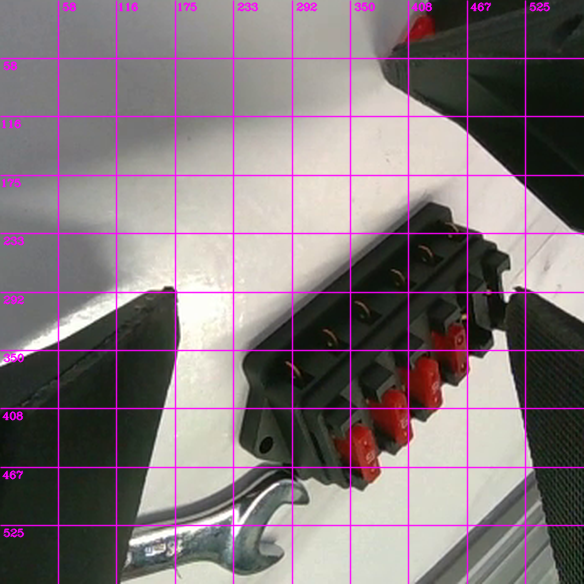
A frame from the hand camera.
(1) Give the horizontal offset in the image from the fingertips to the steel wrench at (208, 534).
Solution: 3.2 cm left
